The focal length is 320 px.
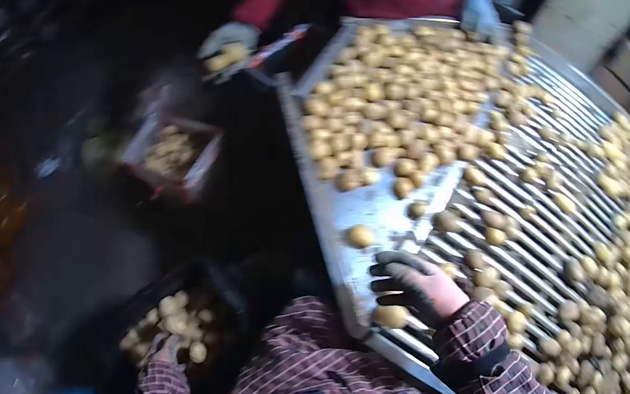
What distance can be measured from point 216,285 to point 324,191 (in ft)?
1.054

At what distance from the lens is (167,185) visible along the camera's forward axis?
35.01 inches

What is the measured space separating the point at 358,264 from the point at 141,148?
0.771 meters

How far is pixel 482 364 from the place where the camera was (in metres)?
0.304

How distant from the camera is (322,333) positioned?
49.8 cm

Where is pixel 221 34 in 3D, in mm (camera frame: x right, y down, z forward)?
(-218, -390, 666)

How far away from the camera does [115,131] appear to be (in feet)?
4.630

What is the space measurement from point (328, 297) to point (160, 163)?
70.3 centimetres

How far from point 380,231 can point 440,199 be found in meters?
0.145

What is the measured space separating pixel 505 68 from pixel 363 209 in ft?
1.930

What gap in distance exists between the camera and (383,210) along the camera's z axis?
23.98 inches

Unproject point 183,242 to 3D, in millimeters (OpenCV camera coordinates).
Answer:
(-508, 167, 1158)

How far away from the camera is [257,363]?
46.3cm

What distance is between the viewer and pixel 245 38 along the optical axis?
2.266 feet

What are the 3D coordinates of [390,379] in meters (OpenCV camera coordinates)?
(0.109, 0.258, 0.396)

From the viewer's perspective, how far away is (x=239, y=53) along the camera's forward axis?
2.281 feet

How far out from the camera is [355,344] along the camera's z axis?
48.2cm
